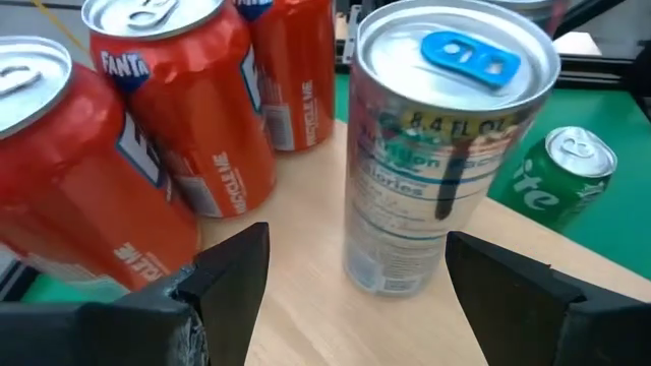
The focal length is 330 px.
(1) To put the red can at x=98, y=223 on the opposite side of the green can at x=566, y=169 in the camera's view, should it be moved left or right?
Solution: right
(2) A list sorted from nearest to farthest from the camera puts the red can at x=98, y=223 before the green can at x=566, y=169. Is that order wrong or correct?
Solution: correct
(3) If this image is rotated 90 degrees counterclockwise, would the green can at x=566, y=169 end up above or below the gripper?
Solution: above
